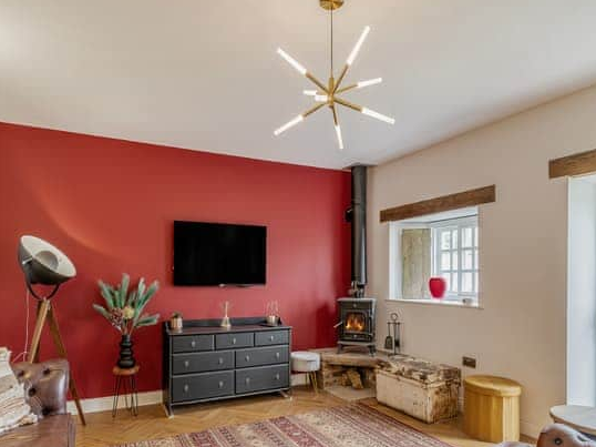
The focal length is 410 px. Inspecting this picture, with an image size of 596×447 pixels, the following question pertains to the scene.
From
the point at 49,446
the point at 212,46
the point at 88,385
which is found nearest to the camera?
the point at 49,446

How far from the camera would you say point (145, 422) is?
3.62m

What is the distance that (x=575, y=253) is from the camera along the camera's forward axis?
10.8ft

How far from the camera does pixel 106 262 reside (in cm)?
406

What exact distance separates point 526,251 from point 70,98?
12.9 ft

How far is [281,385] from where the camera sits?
432 centimetres

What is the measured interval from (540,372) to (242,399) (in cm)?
276

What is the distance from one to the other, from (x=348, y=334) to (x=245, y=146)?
249 cm

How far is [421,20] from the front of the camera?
7.50ft

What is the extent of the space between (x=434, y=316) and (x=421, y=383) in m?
0.87

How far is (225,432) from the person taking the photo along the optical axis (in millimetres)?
3400

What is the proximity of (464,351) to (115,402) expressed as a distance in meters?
3.40

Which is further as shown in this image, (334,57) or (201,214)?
(201,214)

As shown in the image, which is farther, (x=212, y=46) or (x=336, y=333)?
(x=336, y=333)

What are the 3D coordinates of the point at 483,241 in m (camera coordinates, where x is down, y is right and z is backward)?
(0.17, 1.74, -3.95)

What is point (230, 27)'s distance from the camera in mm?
2305

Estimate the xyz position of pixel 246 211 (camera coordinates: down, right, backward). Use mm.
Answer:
(-141, -612, -4841)

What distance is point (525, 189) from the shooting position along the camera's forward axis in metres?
3.59

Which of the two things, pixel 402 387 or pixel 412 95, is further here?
pixel 402 387

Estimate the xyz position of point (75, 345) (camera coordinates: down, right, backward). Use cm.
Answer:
(118, -215, -386)

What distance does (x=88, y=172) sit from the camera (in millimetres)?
4052

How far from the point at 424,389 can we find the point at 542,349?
1.01 metres

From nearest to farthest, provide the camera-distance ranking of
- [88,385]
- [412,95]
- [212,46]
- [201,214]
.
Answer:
[212,46], [412,95], [88,385], [201,214]
